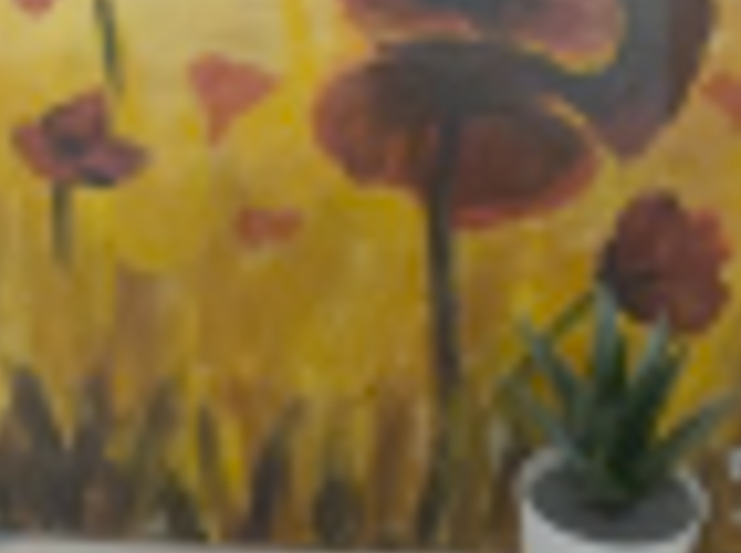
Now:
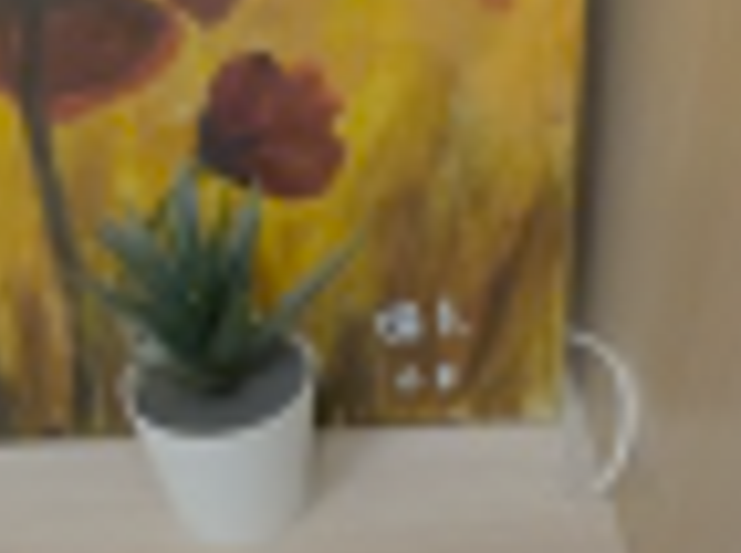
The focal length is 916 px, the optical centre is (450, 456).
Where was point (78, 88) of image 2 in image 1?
[488, 200]
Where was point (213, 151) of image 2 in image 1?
[614, 280]
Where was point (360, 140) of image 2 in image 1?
out of view
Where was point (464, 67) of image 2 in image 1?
out of view
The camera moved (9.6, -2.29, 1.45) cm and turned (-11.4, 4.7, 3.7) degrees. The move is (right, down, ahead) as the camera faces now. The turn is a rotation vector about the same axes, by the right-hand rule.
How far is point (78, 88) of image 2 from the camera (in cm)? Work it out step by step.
Match in image 1: (488, 200)
Lens distortion: too large to triangulate
Estimated depth: about 24.5 cm
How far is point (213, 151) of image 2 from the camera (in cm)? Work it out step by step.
Match in image 1: (614, 280)
Lens distortion: too large to triangulate
Estimated depth: about 26.2 cm
